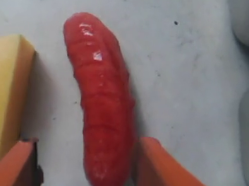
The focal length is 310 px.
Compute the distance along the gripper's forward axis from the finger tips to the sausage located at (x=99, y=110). 3.6 centimetres more.
